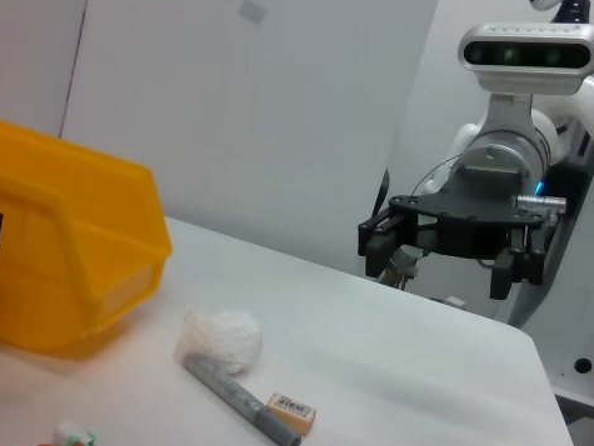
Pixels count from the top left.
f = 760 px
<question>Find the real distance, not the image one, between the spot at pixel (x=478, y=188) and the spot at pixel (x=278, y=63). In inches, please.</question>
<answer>Roughly 18.0 in</answer>
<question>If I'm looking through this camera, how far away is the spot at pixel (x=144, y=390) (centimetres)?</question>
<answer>Roughly 51.0 cm</answer>
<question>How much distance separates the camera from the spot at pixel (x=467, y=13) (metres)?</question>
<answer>Roughly 2.512 m</answer>
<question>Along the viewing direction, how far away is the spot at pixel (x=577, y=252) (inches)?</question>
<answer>Roughly 83.3 in</answer>
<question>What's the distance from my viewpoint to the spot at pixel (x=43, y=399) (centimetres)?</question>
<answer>Roughly 46.5 cm</answer>
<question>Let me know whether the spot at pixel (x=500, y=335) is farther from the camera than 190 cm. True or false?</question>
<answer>False</answer>
